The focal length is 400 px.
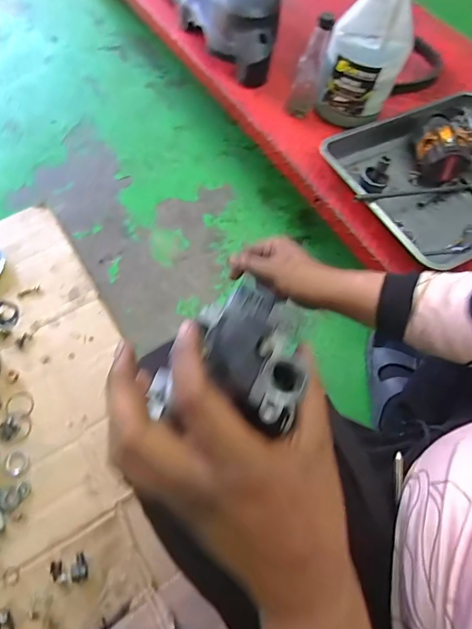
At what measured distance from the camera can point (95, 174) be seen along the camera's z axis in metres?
0.963

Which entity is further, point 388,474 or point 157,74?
point 157,74

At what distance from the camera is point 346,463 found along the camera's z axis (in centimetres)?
32.4

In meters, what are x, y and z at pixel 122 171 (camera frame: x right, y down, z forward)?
(-0.286, -0.358, 0.965)

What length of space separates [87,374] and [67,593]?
1.081ft

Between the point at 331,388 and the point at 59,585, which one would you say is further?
the point at 331,388

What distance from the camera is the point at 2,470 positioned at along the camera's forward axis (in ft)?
2.098

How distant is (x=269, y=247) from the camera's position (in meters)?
0.519

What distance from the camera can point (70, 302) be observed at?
0.787 m

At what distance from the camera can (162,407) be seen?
21.4cm

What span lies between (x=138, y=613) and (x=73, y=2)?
1.697 meters

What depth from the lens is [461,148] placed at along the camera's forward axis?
797 millimetres

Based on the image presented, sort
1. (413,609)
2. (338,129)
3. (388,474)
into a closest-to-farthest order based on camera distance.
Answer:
1. (413,609)
2. (388,474)
3. (338,129)

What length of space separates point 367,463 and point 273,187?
77.0cm

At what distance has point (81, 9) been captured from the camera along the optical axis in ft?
4.218

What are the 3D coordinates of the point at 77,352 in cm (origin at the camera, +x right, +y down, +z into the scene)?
(-30.5, 7.1, 74.2)

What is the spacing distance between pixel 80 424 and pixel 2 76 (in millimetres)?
1049

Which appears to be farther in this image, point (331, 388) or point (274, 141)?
point (274, 141)

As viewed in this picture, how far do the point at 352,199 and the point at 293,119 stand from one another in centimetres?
26.0

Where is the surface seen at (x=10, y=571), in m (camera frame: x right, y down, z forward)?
(-0.339, 0.383, 0.589)

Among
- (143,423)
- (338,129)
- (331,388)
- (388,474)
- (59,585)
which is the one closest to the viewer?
(143,423)

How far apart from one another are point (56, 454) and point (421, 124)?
0.975m

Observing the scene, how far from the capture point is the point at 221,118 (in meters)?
1.073
